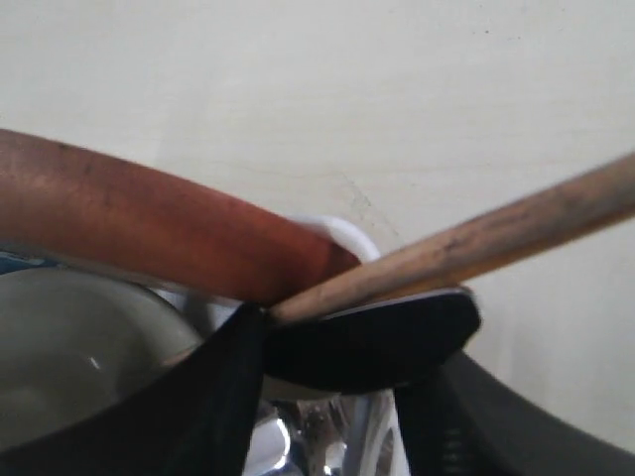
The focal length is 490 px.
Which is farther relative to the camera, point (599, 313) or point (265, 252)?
point (599, 313)

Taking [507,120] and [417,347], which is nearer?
[417,347]

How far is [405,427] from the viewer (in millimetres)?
106

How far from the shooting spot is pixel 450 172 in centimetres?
20.3

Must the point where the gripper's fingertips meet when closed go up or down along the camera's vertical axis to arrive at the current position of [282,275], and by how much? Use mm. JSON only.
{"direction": "up", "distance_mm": 22}

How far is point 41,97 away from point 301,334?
0.374 meters

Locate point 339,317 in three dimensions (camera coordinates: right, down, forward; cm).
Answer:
(0.4, 1.8, 8.8)

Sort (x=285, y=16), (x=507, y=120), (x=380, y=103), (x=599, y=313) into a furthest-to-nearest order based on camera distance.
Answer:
1. (x=285, y=16)
2. (x=380, y=103)
3. (x=507, y=120)
4. (x=599, y=313)

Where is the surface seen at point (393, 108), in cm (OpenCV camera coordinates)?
(3.5, -5.1, 22.5)

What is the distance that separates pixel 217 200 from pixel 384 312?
0.041 m

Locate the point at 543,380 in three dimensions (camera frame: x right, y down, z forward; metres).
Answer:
(0.076, 0.054, 0.166)

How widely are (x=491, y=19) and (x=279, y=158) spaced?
0.378ft

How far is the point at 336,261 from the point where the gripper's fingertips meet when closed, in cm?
2.6

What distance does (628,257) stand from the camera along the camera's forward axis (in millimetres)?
164

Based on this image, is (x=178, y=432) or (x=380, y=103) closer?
(x=178, y=432)

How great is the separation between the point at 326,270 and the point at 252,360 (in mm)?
25

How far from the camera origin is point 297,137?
247mm

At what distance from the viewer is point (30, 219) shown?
9.4cm

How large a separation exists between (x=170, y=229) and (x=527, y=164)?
0.478ft

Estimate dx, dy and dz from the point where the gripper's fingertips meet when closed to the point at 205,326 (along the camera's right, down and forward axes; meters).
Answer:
(-0.053, 0.017, 0.108)

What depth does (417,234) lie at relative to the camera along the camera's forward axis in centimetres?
20.2

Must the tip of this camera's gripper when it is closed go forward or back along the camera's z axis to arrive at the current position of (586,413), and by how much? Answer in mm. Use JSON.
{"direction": "forward", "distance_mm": 38}

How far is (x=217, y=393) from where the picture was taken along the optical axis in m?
0.076

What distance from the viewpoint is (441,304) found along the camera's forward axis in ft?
0.251

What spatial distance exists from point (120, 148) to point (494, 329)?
0.820ft

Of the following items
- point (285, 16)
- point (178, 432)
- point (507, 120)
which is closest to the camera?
point (178, 432)

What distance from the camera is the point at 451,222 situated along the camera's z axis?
0.196m
